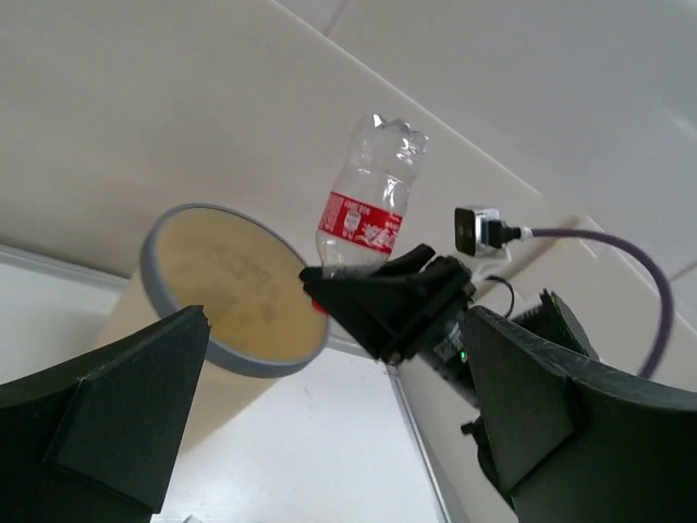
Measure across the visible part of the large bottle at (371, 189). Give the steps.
Real size ≈ 12.5 cm
Edge pixels: (344, 269), (396, 120)
Apparent size = √((396 − 344)² + (269 − 120)²) = 158 px
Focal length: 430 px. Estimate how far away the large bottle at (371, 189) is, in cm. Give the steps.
Distance from the camera = focal length × real size / apparent size = 430 × 12.5 / 158 = 34.0 cm
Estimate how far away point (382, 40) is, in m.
0.575
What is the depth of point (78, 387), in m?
0.081
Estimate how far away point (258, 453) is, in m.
0.646
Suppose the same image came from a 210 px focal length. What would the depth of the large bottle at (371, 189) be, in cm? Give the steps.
Distance from the camera = focal length × real size / apparent size = 210 × 12.5 / 158 = 16.6 cm
